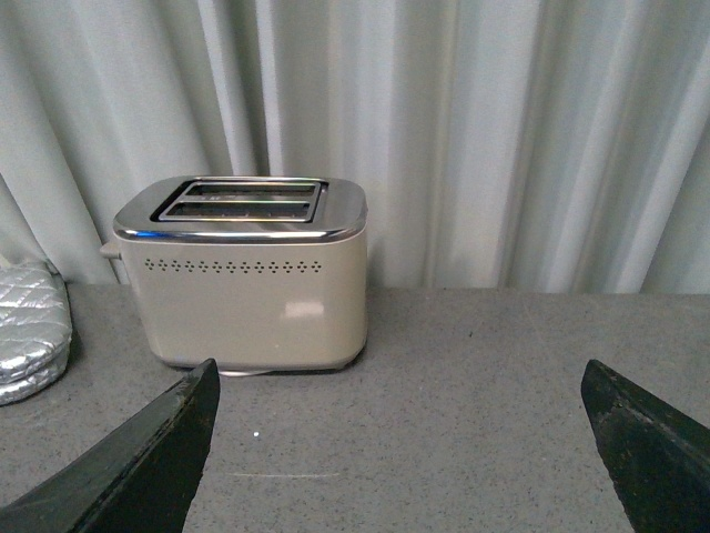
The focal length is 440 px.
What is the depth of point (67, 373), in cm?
50.1
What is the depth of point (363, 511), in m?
0.36
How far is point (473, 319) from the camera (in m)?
0.59
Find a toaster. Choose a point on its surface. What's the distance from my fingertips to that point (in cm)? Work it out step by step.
Where the fingertips would meet: at (390, 371), depth ≈ 10.0 cm
Toaster: at (247, 267), depth ≈ 41.2 cm
Forward = object depth - fingertip depth = 41.2 - 10.0 = 31.2 cm
Right of the fingertips ≈ -10.8 cm
Down from the fingertips ≈ -2.7 cm
Total distance = √(forward² + right² + down²) = √(31.2² + (-10.8)² + (-2.7)²) = 33.1 cm
